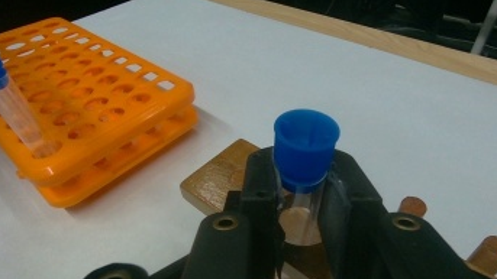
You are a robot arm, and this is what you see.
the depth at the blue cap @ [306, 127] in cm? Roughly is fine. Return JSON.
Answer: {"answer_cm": 7}
